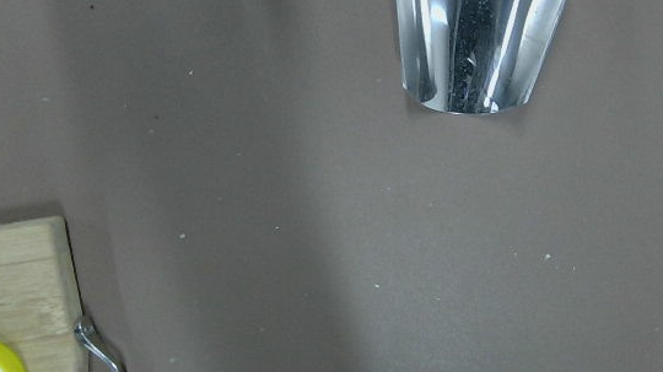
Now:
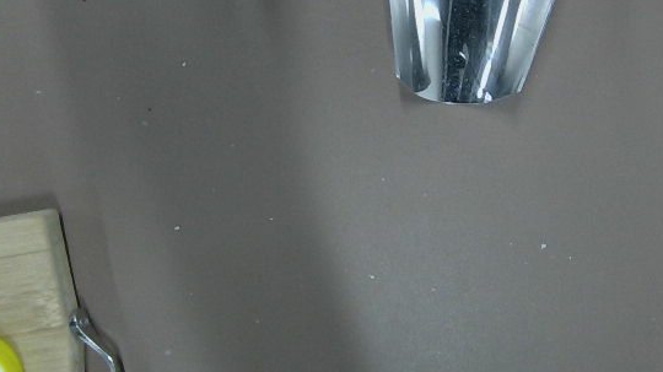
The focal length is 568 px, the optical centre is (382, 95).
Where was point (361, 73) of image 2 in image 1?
[368, 82]
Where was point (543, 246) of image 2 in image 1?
[547, 256]
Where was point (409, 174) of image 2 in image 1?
[414, 184]
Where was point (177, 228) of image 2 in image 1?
[182, 236]
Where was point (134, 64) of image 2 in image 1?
[141, 72]
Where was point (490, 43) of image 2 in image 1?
[497, 54]
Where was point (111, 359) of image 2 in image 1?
[115, 366]
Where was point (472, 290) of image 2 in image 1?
[476, 299]
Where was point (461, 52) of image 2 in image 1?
[467, 61]
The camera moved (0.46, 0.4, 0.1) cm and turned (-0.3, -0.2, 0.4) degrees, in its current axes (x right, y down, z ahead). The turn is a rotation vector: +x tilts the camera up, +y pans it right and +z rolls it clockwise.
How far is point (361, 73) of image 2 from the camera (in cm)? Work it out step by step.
In image 1: (368, 82)
Lens distortion: small
Without the rotation = (368, 82) rotated by (0.3, 0.2, -0.4) degrees = (370, 79)
Parallax in x = 370 - 361 = 9 px, too small to triangulate
Depth by eye ≈ 33.2 cm
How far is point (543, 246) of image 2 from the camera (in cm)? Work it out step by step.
In image 1: (547, 256)
Lens distortion: small
Without the rotation = (547, 256) rotated by (0.3, 0.2, -0.4) degrees = (550, 252)
Parallax in x = 550 - 543 = 7 px, too small to triangulate
Depth by eye ≈ 33.9 cm
